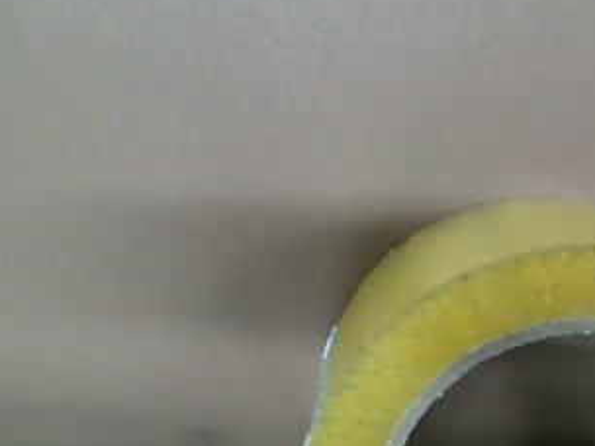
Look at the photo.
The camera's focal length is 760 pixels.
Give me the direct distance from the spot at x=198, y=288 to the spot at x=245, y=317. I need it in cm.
1.3 cm

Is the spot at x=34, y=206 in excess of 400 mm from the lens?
no

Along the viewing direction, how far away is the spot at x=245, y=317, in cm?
18.6 cm

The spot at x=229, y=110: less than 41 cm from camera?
yes

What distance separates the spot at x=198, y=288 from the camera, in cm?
18.6 cm

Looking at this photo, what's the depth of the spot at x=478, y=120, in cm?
17.0 cm

